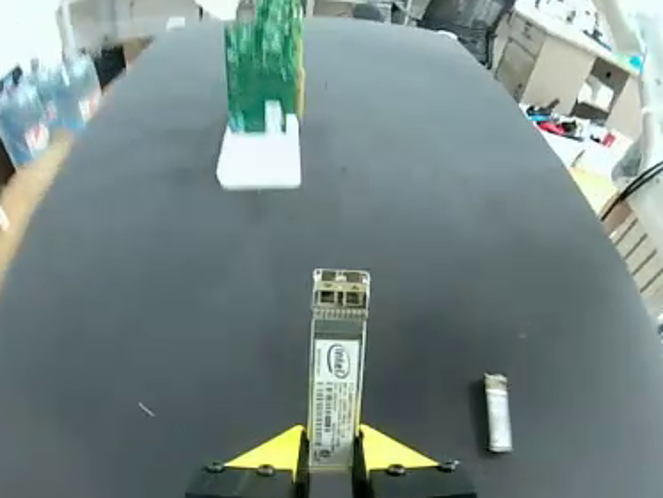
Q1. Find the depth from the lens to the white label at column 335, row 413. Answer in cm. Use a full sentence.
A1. The white label at column 335, row 413 sits about 10 cm away.

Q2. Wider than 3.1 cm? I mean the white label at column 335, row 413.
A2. no

